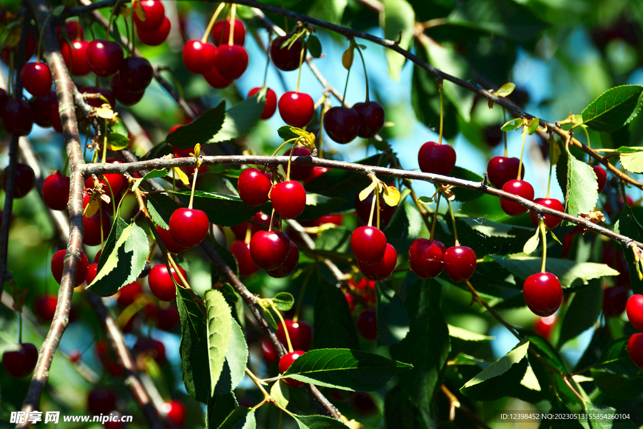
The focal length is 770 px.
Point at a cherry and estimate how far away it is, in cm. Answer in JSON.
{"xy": [542, 293], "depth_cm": 34.7}
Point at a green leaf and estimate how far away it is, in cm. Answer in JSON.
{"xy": [344, 369], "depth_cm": 36.2}
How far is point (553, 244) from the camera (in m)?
0.430
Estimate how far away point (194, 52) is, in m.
0.474
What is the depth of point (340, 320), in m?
0.423
